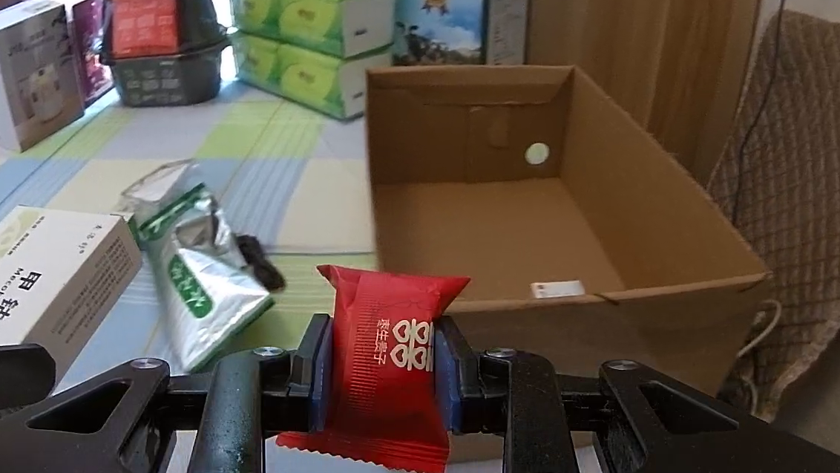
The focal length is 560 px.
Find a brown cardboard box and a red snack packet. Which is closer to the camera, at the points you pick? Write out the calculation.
Brown cardboard box: pixel (607, 215), depth ≈ 46.7 cm
Red snack packet: pixel (381, 416), depth ≈ 12.7 cm
Depths: 12.7 < 46.7
Closer to the camera: red snack packet
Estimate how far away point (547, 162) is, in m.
0.576
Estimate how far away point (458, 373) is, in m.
0.103
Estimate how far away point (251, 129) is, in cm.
70.7
